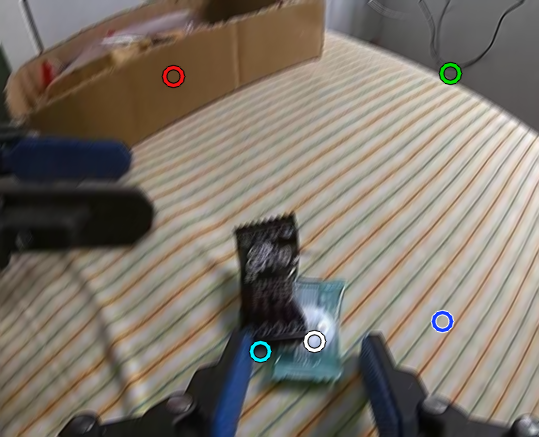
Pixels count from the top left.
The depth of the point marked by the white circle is one hundred fifteen millimetres.
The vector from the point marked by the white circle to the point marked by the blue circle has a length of fifty-seven millimetres.
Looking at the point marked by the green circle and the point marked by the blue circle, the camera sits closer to the point marked by the blue circle.
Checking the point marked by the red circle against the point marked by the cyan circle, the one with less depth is the point marked by the cyan circle.
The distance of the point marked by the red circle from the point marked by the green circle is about five hundred sixty-four millimetres.
